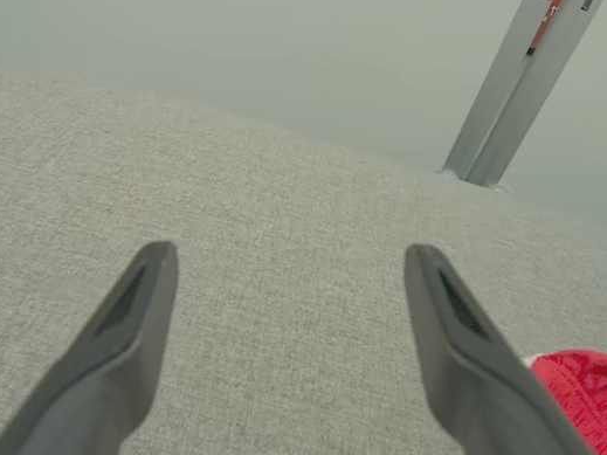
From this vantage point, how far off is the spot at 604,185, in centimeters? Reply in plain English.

It's about 73.9 centimeters away.

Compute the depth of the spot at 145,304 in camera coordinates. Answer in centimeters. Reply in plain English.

About 8.7 centimeters from the camera.

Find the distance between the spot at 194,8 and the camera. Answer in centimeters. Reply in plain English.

It's 66.9 centimeters away.

